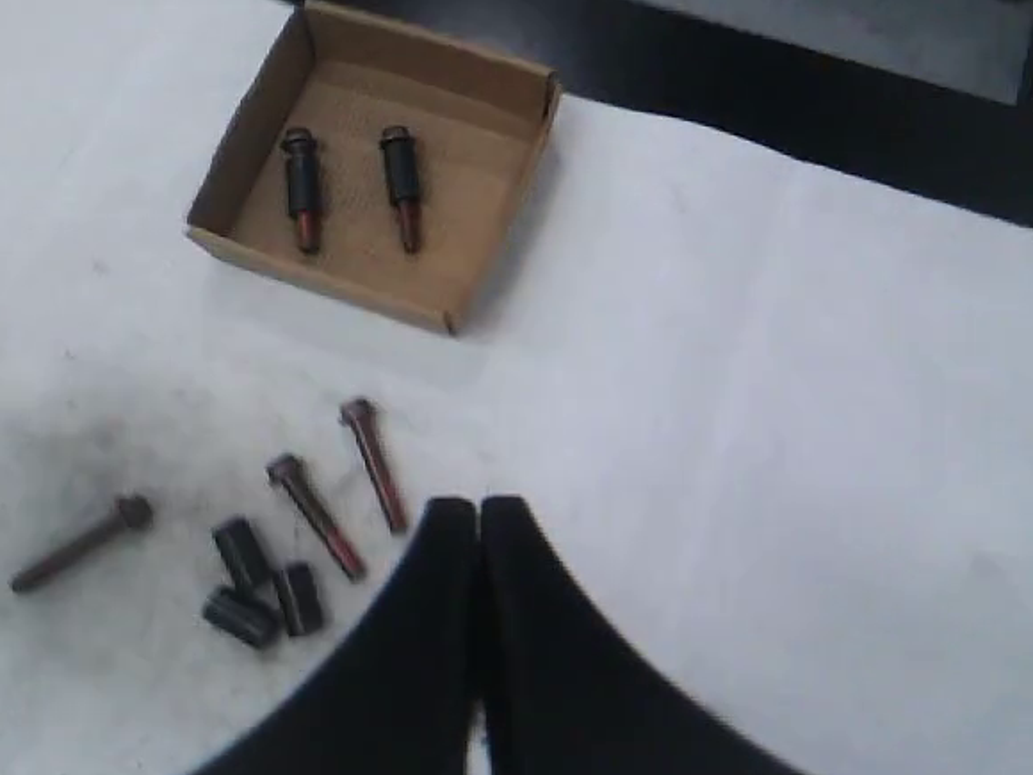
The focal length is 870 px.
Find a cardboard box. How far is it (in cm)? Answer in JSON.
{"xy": [344, 72], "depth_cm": 53.0}
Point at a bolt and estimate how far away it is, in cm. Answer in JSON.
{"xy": [130, 515], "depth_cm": 44.4}
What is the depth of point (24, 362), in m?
0.485
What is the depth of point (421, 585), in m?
0.091
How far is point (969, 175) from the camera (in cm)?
49.2
